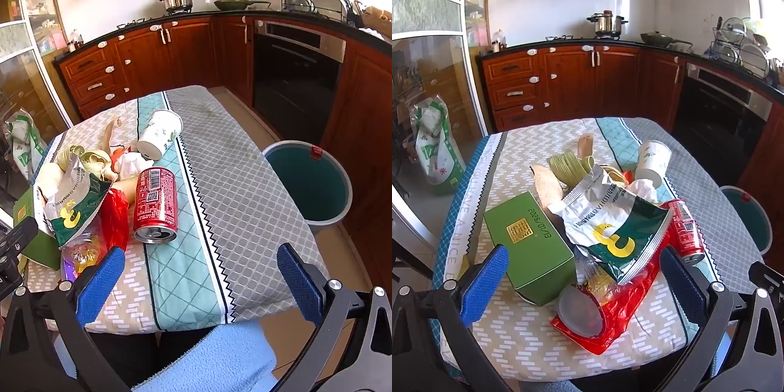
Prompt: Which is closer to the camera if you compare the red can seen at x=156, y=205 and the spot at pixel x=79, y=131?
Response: red can seen at x=156, y=205

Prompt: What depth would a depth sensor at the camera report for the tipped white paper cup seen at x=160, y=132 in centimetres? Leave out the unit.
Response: 30.6

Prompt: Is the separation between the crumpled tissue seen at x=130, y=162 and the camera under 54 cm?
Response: Yep

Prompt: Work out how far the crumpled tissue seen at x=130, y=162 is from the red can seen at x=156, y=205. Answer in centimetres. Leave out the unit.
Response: 10.3

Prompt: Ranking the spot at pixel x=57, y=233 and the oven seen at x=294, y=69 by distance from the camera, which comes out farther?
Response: oven seen at x=294, y=69

